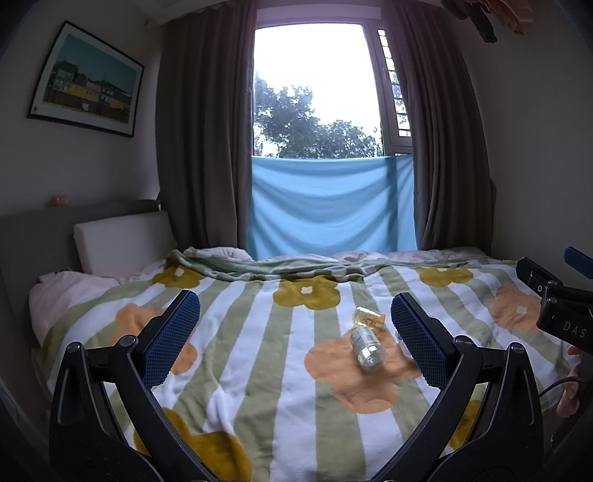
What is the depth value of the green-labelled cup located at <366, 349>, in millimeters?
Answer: 446 mm
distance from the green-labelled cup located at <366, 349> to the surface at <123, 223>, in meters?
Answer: 1.107 m
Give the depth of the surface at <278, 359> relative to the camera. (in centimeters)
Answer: 48.1 cm
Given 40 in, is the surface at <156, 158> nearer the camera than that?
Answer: nope
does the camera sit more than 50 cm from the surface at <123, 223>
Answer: yep
